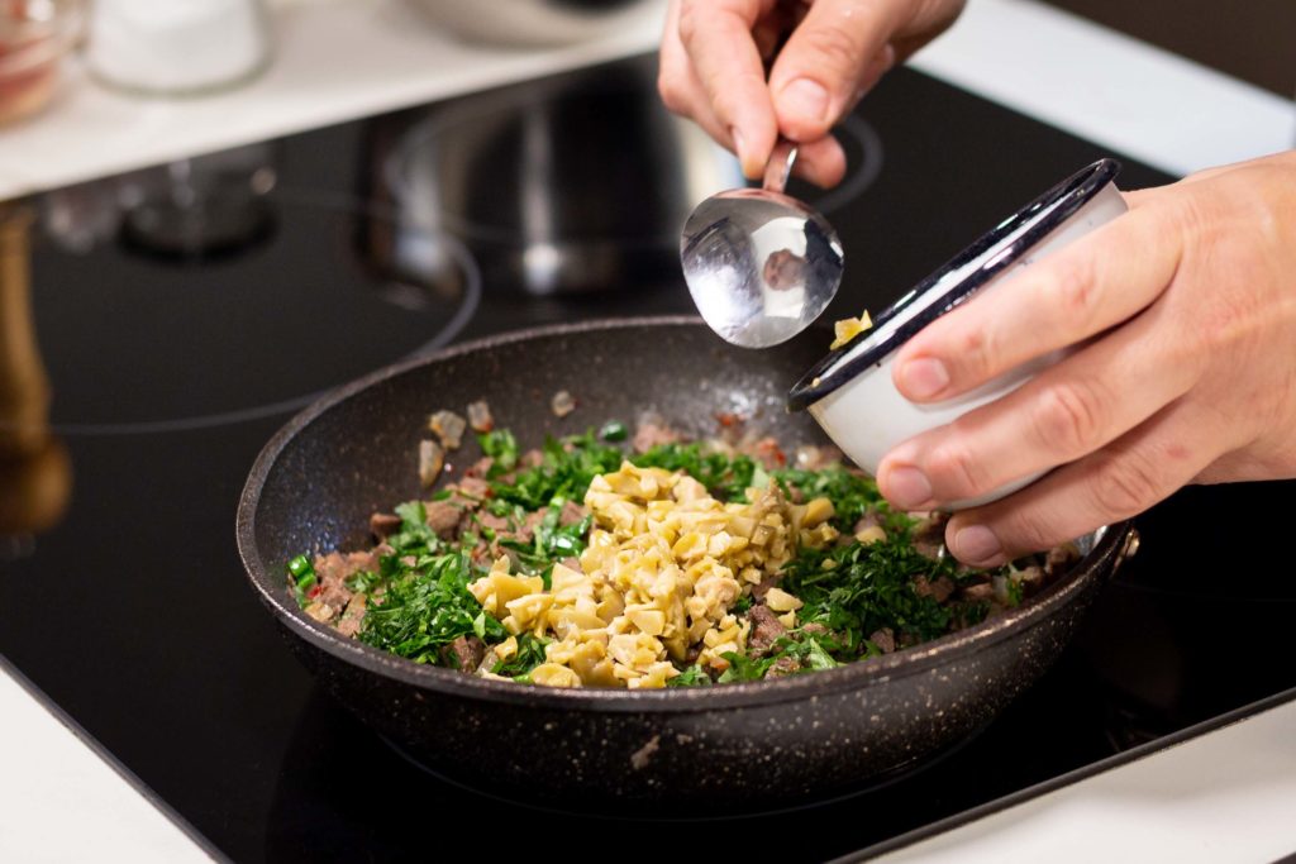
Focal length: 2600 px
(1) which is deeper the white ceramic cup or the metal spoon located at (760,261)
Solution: The metal spoon
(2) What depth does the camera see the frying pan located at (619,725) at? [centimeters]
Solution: About 68.0 cm
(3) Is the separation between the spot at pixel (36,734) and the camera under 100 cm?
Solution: Yes
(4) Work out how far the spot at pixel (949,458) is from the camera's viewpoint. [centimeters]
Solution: About 70.6 cm
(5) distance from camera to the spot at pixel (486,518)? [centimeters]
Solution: About 83.2 cm
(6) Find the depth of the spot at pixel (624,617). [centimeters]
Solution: About 73.6 cm
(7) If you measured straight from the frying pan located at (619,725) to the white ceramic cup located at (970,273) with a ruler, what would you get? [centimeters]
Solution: About 15.3 cm
